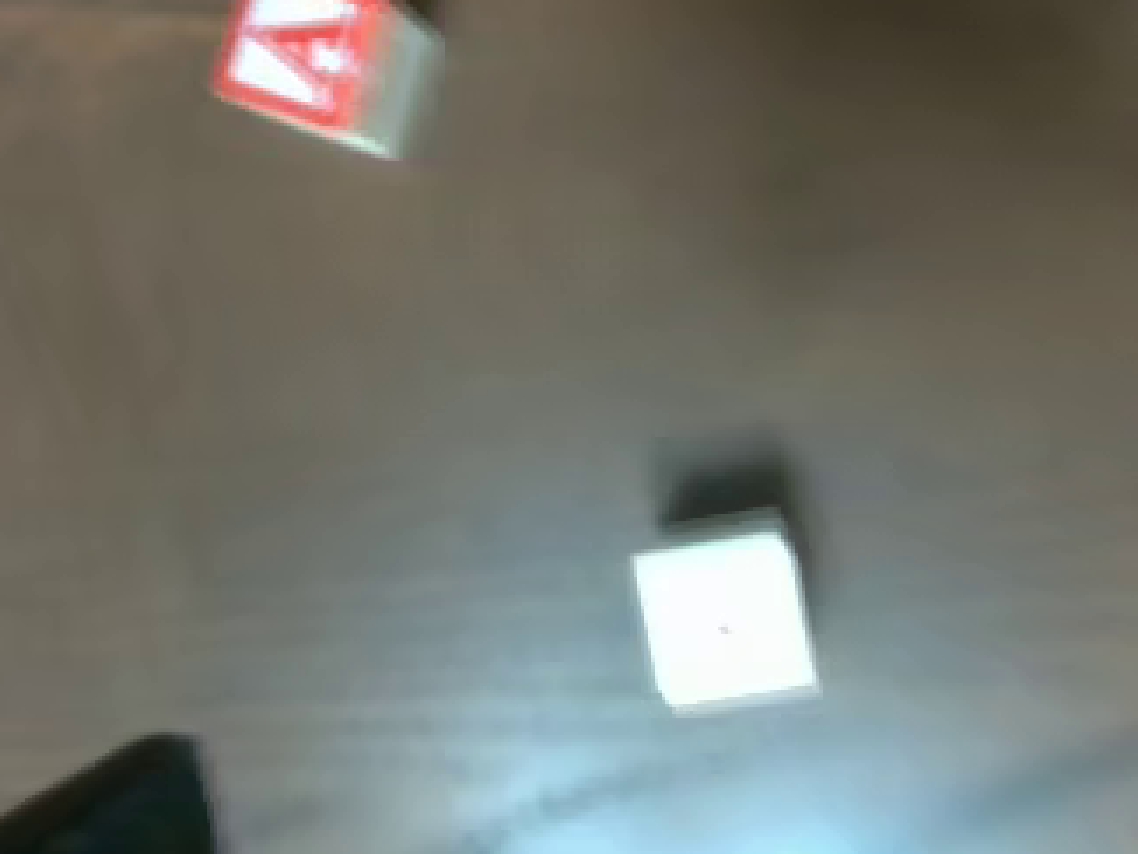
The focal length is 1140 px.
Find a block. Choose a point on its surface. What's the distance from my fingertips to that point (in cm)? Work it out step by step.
Where the fingertips would meet: at (667, 799), depth ≈ 9.5 cm
Block: at (330, 57), depth ≈ 23.0 cm
Forward = object depth - fingertip depth = 23.0 - 9.5 = 13.5 cm
Right of the fingertips ≈ -7.0 cm
Down from the fingertips ≈ -10.3 cm
Distance = √(forward² + right² + down²) = √(13.5² + (-7.0)² + (-10.3)²) = 18.4 cm
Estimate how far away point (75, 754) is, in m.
0.275
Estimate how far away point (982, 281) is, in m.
0.247
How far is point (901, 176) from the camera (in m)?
0.248
